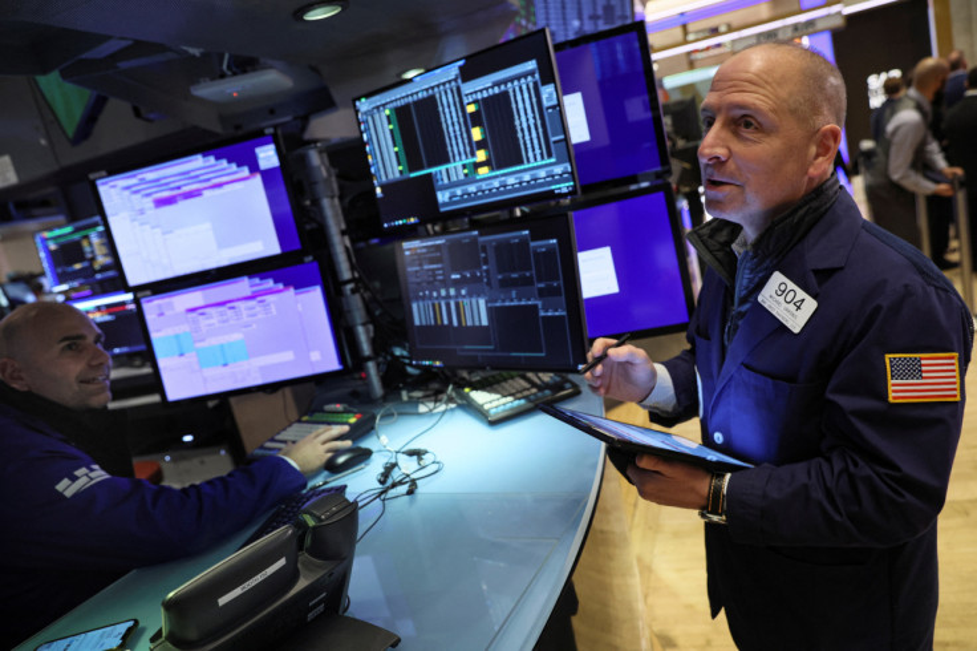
distance between the white badge @ <787, 302> and the black keyboard @ <317, 421>	108 cm.
the computer monitor @ <469, 136> width across	40 cm.
the tablet size along longest axis	31 cm.
deeper object, the computer monitor @ <469, 136> vs the white badge @ <787, 302>	The computer monitor.
